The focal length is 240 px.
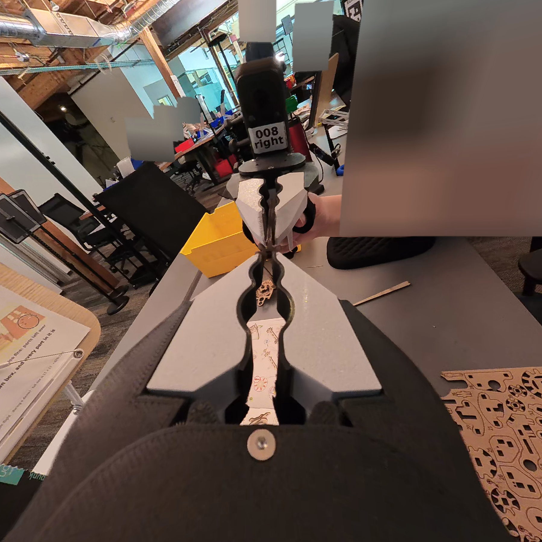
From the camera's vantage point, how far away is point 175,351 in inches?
2.93

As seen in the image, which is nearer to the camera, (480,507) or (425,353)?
(480,507)

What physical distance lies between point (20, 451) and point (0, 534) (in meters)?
2.12

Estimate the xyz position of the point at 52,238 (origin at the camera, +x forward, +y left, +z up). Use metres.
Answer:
(2.333, 2.114, 0.307)

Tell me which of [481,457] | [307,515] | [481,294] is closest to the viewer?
[307,515]

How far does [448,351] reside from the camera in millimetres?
284

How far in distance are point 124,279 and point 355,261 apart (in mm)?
3287

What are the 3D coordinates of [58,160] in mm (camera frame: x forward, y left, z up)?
(4687, 4094, 2108)

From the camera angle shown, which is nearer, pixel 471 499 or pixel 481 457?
pixel 471 499

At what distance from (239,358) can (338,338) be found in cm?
3.3

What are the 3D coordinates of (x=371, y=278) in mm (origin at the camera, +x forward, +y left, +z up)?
(416, -172, -15)

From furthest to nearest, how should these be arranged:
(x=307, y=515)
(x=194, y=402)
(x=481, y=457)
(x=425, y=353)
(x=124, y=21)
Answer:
(x=124, y=21) > (x=425, y=353) > (x=481, y=457) > (x=194, y=402) > (x=307, y=515)

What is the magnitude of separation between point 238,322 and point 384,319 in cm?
32.1

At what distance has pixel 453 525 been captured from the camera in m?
0.04

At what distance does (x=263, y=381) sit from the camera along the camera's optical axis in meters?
0.35

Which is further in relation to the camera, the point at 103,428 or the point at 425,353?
the point at 425,353

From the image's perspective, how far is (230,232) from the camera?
77.0 centimetres

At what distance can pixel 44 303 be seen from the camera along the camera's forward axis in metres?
0.37

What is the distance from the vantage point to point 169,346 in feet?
0.25

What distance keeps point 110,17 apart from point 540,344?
7.29m

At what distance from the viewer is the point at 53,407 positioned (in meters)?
1.72

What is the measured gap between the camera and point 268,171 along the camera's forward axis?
247 millimetres

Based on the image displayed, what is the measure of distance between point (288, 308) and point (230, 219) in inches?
27.04
